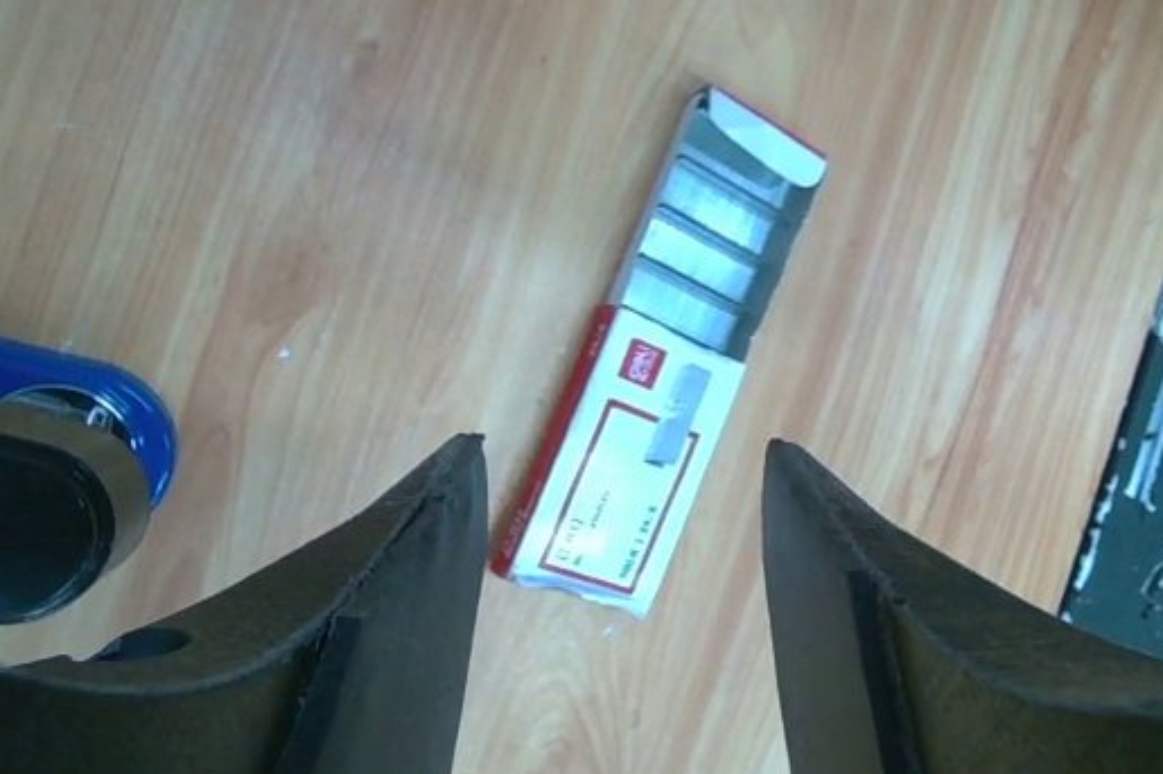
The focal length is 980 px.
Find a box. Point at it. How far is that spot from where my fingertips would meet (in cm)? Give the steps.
Where the fingertips would meet: pixel (622, 460), depth: about 14.9 cm
Box: pixel (631, 443), depth: about 23.0 cm
Forward = object depth - fingertip depth = 23.0 - 14.9 = 8.1 cm
Right of the fingertips: about 0.1 cm
Down from the fingertips: about 0.6 cm
Straight-line distance = sqrt(forward^2 + right^2 + down^2) = sqrt(8.1^2 + 0.1^2 + 0.6^2) = 8.1 cm
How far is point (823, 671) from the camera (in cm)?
10.2
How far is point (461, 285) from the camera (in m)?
0.220
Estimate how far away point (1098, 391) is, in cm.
31.6
